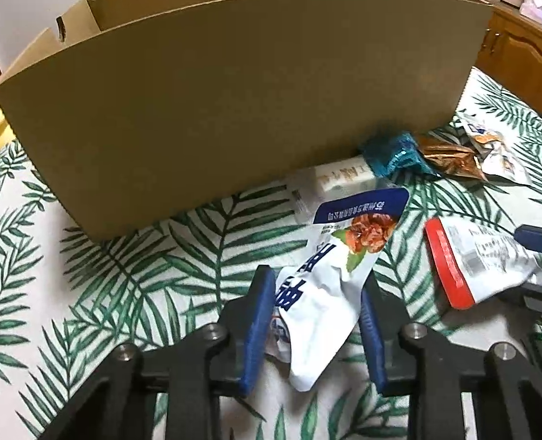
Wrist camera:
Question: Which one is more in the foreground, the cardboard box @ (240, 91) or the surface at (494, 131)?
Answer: The cardboard box @ (240, 91)

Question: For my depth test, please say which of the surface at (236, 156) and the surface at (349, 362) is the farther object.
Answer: The surface at (236, 156)

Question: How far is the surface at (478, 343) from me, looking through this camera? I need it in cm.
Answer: Around 12.5 centimetres

